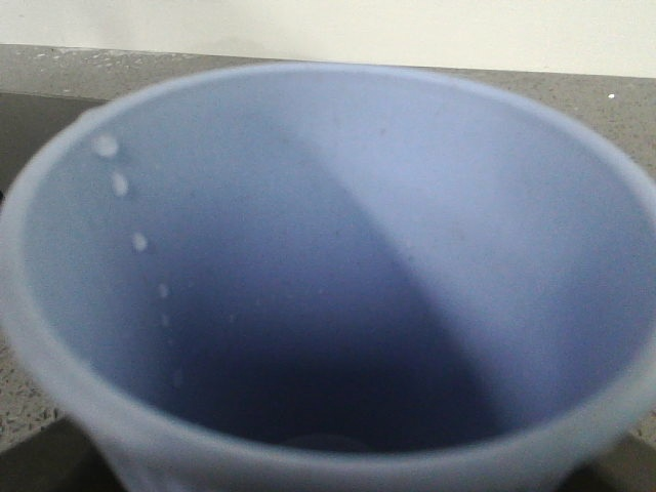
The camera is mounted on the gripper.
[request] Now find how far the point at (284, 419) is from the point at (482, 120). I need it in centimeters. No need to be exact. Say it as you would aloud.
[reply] nine centimetres
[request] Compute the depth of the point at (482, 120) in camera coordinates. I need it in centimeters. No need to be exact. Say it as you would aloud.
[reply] nine centimetres
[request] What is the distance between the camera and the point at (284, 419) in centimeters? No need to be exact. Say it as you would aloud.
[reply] fourteen centimetres
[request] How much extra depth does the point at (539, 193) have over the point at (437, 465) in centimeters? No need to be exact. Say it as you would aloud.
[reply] four centimetres
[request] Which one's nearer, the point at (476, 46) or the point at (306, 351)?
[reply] the point at (306, 351)
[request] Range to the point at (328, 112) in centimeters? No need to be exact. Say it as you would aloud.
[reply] ten centimetres
